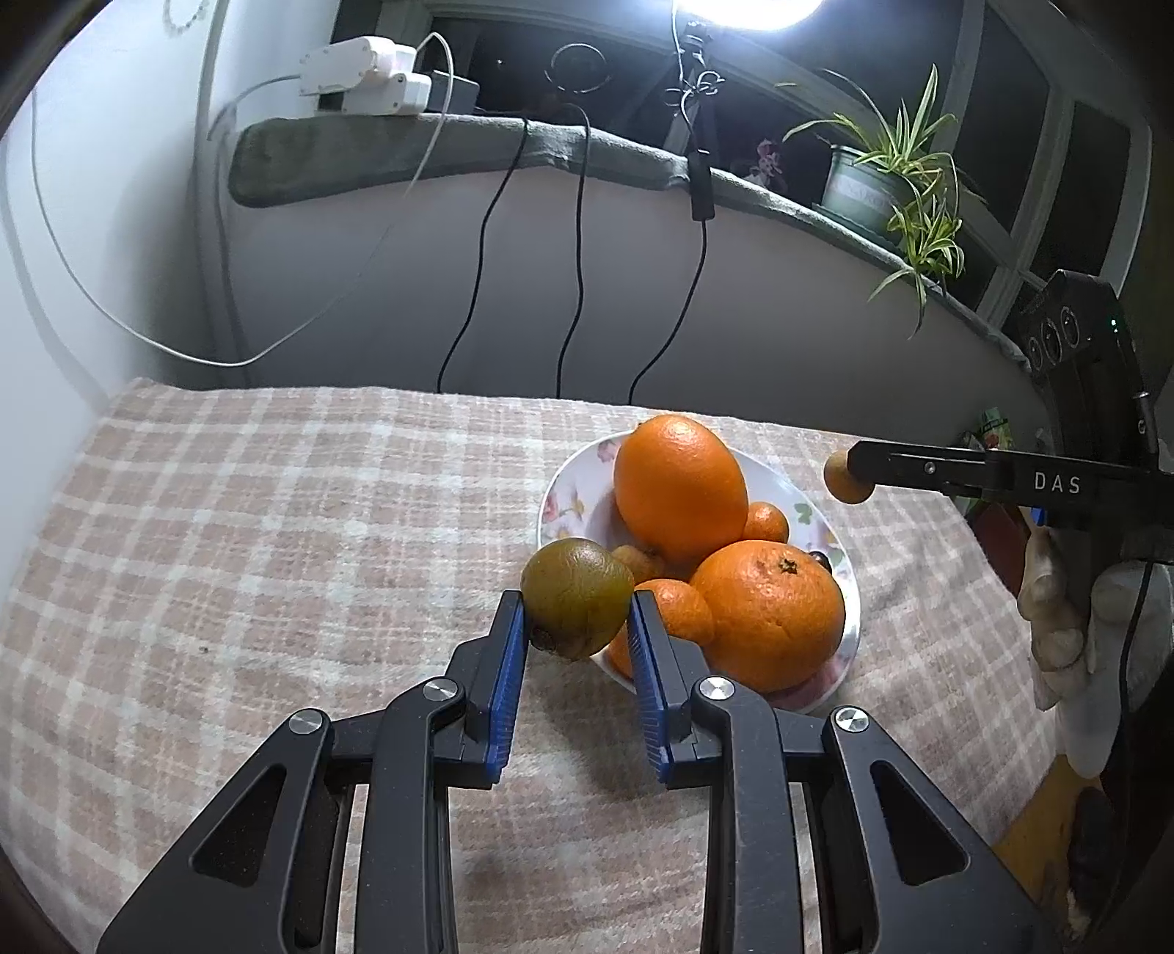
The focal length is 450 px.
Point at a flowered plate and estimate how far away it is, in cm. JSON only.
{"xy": [580, 478], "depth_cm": 23.3}
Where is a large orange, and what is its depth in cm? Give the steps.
Position in the image: (679, 485)
Endpoints: (624, 525), (732, 453)
Size in the image = √((732 − 624)² + (525 − 453)²) = 130 px
Actual size ≈ 6.3 cm
Distance from the camera = focal length × actual size ÷ size in the image = 450 × 6.3 ÷ 130 = 21.8 cm
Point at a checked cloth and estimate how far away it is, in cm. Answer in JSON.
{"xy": [257, 551], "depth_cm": 18.5}
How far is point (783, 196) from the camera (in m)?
0.919
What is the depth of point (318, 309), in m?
0.374
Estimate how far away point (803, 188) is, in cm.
89.8
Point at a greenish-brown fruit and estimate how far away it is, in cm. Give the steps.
Position in the image: (578, 599)
Endpoints: (553, 654), (592, 541)
Size in the image = √((592 − 553)² + (654 − 541)²) = 120 px
Actual size ≈ 3.2 cm
Distance from the camera = focal length × actual size ÷ size in the image = 450 × 3.2 ÷ 120 = 12.0 cm
